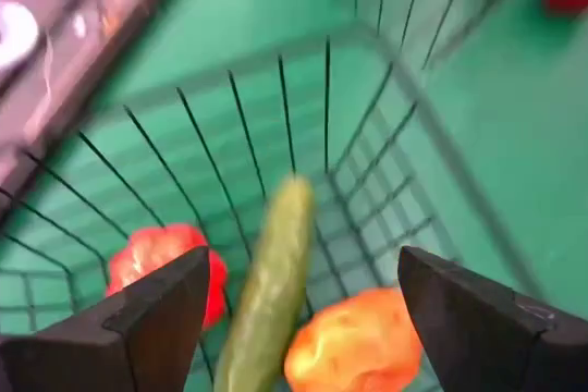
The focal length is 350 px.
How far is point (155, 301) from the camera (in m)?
0.070
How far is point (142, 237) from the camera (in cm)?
23.2
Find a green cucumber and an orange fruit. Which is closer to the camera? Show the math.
Green cucumber: pixel (273, 271), depth ≈ 23.0 cm
Orange fruit: pixel (352, 343), depth ≈ 20.3 cm
Compare the depths: 20.3 < 23.0
Closer to the camera: orange fruit
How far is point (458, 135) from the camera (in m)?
0.303
